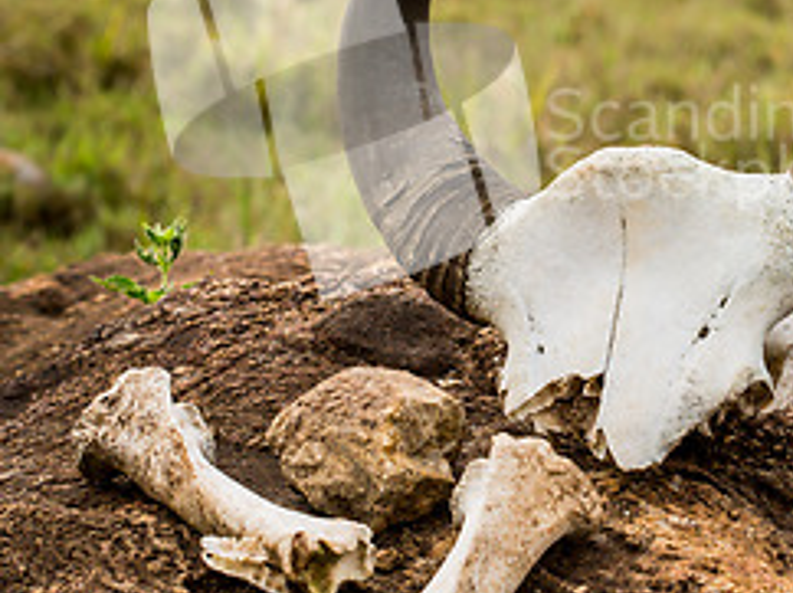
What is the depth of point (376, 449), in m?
2.275
